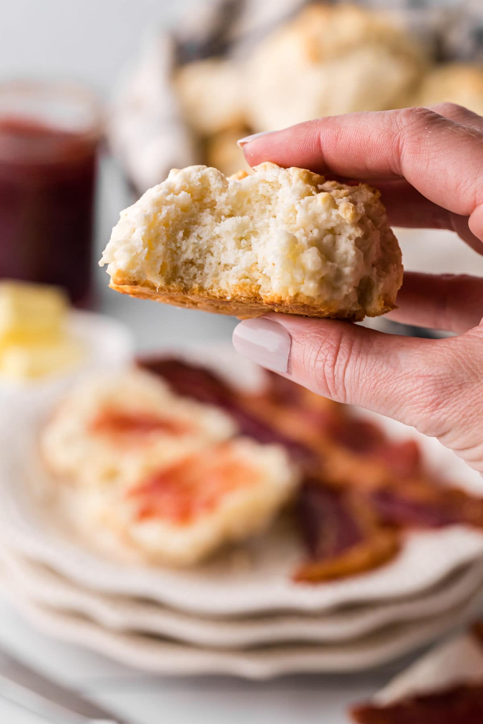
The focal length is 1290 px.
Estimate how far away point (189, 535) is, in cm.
31.0
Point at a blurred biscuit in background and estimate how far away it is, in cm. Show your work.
Position in the image: (330, 67)
Edges: (246, 86), (417, 47)
Apparent size = √((417 − 246)² + (86 − 47)²) = 175 px
Real size ≈ 6.0 cm
Distance = focal length × real size ÷ apparent size = 1290 × 6.0 ÷ 175 = 44.2 cm
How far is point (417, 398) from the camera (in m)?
0.223
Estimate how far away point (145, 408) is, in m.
0.363
